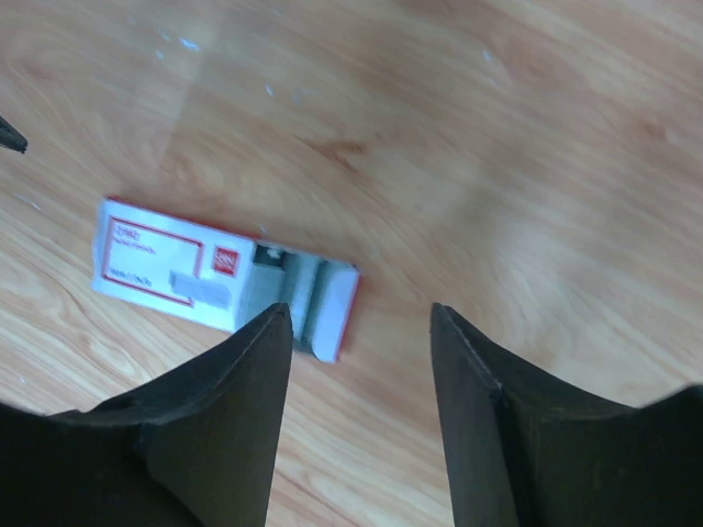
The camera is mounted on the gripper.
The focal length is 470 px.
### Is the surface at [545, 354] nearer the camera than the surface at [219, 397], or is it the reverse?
Depth-wise, of the surface at [545, 354] and the surface at [219, 397], the nearer is the surface at [219, 397].

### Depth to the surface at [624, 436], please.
The estimated depth of the surface at [624, 436] from the camera is 4.2 centimetres.

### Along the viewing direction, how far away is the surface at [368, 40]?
The surface at [368, 40] sits 17.4 centimetres from the camera.

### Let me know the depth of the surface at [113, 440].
The surface at [113, 440] sits 4.7 centimetres from the camera.

